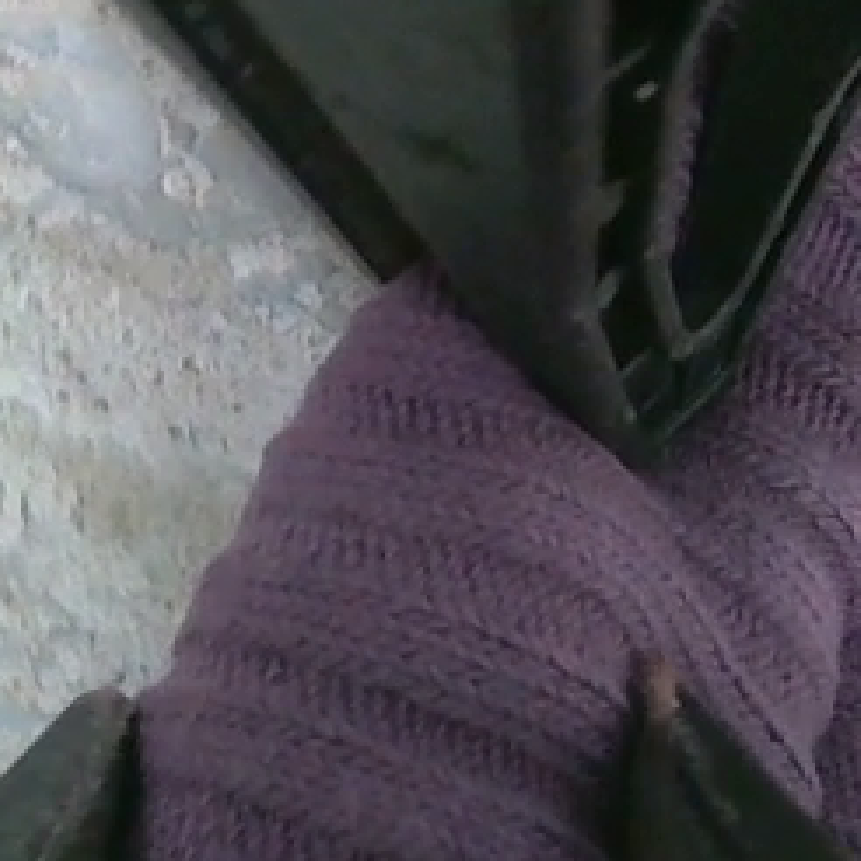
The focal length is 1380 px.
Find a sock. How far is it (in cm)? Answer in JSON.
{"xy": [386, 715], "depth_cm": 8.5}
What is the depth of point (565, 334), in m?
0.080
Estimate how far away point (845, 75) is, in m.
0.090
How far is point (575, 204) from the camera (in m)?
0.060
